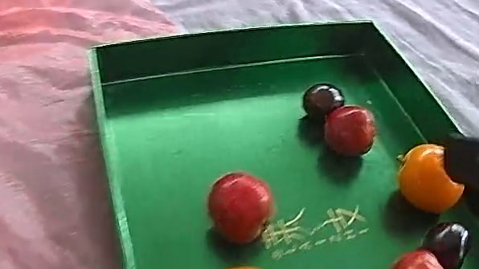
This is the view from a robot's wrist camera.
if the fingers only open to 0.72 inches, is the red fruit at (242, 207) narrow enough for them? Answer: No.
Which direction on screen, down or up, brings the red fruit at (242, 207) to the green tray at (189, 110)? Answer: Up.
